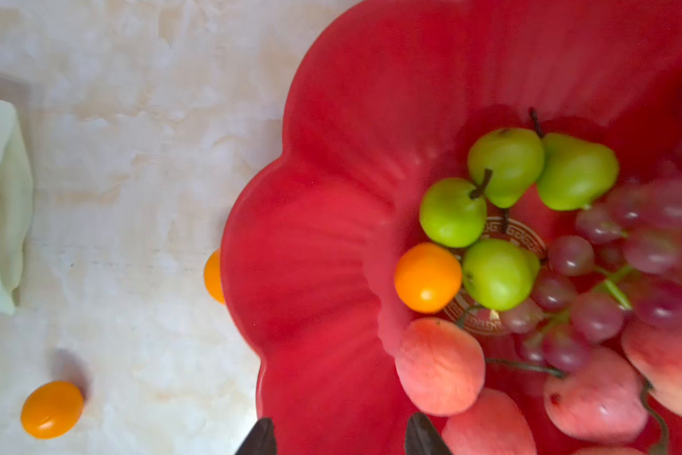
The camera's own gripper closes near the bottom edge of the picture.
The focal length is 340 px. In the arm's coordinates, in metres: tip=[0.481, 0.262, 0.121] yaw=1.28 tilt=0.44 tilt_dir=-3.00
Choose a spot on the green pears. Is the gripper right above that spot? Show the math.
Green pears: at (498, 273)
Where the gripper would land: (371, 327)
Error right in the image ≈ 0.060 m
Error up in the image ≈ 0.033 m
Image right, in the arm's axes = (cos(yaw), sin(yaw)) = (cos(1.28), sin(1.28)) = (0.287, 0.958)
Image up, in the arm's axes = (-sin(yaw), cos(yaw)) = (-0.958, 0.287)
Move = error right * image right + error up * image up = 0.060 * (0.287, 0.958) + 0.033 * (-0.958, 0.287) = (-0.014, 0.067) m
Target = tip + move = (0.481, 0.262) + (-0.014, 0.067) = (0.467, 0.329) m
Length of the move = sqrt((-0.014)^2 + 0.067^2) = 0.068 m
Lined up (within 0.02 m)? 0.068 >= 0.02, so no
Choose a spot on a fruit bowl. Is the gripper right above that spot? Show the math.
Fruit bowl: at (341, 113)
Where the gripper would land: (371, 327)
Error right in the image ≈ -0.009 m
Error up in the image ≈ 0.099 m
Image right, in the arm's axes = (cos(yaw), sin(yaw)) = (cos(1.28), sin(1.28)) = (0.287, 0.958)
Image up, in the arm's axes = (-sin(yaw), cos(yaw)) = (-0.958, 0.287)
Move = error right * image right + error up * image up = -0.009 * (0.287, 0.958) + 0.099 * (-0.958, 0.287) = (-0.097, 0.020) m
Target = tip + move = (0.481, 0.262) + (-0.097, 0.020) = (0.384, 0.282) m
Length of the move = sqrt((-0.097)^2 + 0.020^2) = 0.099 m
Lined up (within 0.02 m)? 0.099 >= 0.02, so no
